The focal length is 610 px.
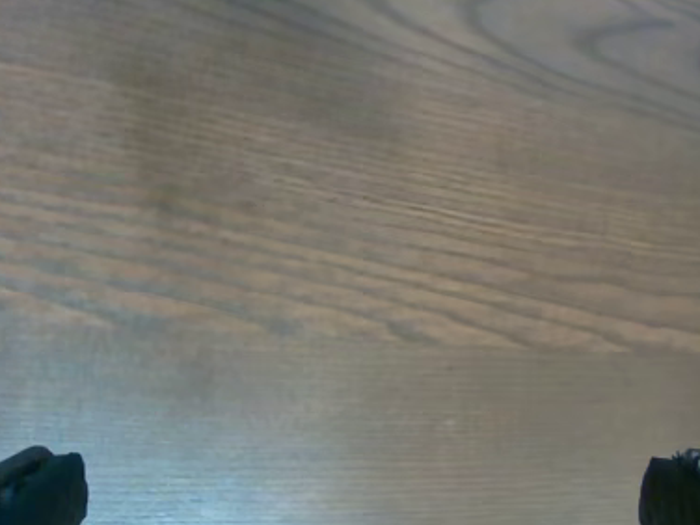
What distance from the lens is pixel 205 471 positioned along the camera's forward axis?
351 mm

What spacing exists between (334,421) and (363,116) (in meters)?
0.201

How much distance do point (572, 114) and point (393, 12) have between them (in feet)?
0.530

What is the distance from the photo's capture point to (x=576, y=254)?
1.496 feet

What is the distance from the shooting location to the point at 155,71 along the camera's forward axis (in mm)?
367

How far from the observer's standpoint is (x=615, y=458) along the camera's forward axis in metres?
0.448

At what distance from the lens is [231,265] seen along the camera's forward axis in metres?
0.369

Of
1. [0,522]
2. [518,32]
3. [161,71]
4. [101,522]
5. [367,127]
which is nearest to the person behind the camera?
[0,522]

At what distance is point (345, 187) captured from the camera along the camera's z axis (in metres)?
0.399

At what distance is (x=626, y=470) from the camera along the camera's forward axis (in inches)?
17.74

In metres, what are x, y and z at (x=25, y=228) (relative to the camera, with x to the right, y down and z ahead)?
(-0.177, -0.019, 0.334)

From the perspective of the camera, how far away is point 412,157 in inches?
16.46

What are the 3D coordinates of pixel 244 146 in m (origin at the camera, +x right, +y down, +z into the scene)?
(-0.065, -0.072, 0.380)

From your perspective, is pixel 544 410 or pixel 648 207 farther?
pixel 648 207

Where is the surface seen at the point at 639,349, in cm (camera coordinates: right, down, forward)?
(22.7, 6.8, 46.7)

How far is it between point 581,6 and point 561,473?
1.201 ft

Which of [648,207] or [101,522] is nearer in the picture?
[101,522]

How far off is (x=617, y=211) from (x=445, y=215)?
0.506 feet

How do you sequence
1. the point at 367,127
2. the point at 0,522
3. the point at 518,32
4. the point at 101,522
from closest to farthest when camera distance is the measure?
the point at 0,522
the point at 101,522
the point at 367,127
the point at 518,32

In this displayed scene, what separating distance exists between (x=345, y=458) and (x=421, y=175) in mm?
195

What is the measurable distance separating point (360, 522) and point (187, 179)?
0.778 feet

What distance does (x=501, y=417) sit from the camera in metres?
0.419
